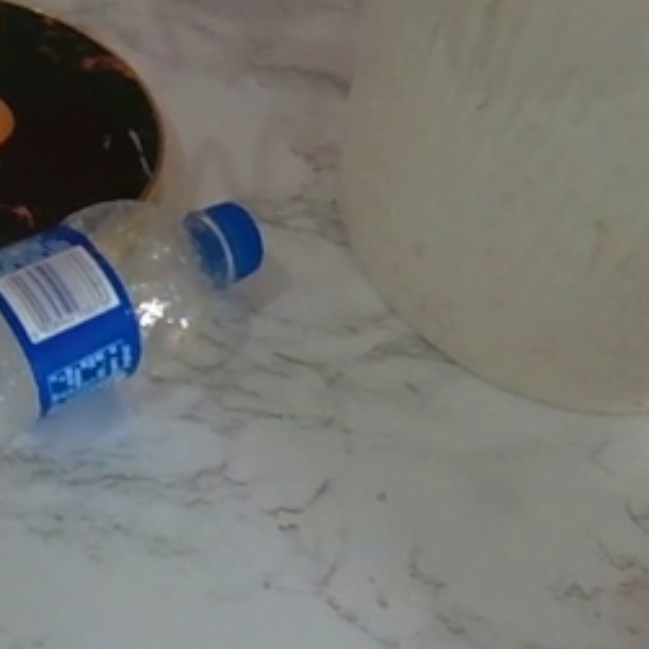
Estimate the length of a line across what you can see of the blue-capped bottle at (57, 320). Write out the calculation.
Real size ≈ 5.3 cm
Endpoints: (28, 241), (85, 394)
Apparent size = √((85 - 28)² + (394 - 241)²) = 163 px
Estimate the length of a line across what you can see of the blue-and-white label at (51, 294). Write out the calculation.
Real size ≈ 5.2 cm
Endpoints: (22, 242), (102, 384)
Apparent size = √((102 - 22)² + (384 - 242)²) = 163 px
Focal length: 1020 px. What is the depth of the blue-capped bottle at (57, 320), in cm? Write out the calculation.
Distance = focal length × real size / apparent size = 1020 × 5.3 / 163 = 33.2 cm
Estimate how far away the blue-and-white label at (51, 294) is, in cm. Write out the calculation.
Distance = focal length × real size / apparent size = 1020 × 5.2 / 163 = 32.5 cm
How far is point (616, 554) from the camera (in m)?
0.409
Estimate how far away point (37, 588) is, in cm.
33.3
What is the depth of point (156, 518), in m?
0.358
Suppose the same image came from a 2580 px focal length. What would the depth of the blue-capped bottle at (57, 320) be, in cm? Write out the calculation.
Distance = focal length × real size / apparent size = 2580 × 5.3 / 163 = 83.9 cm
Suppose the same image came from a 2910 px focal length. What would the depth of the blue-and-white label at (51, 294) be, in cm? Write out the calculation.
Distance = focal length × real size / apparent size = 2910 × 5.2 / 163 = 92.8 cm
